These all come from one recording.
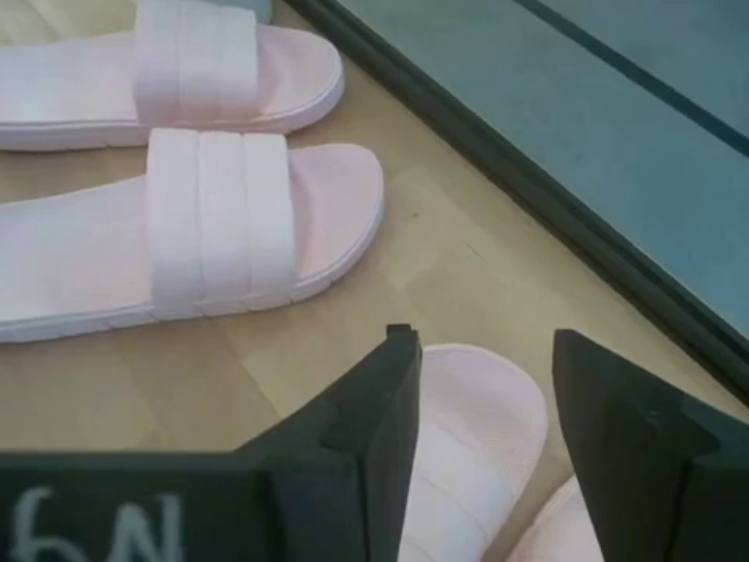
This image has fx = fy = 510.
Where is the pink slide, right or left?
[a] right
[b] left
b
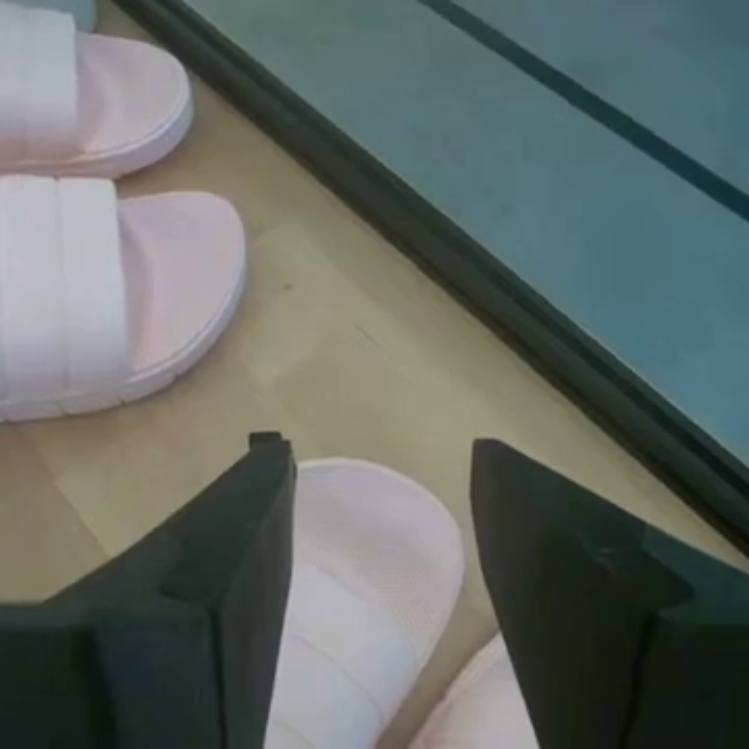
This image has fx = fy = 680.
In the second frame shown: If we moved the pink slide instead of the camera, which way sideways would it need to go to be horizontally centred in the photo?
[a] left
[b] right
b
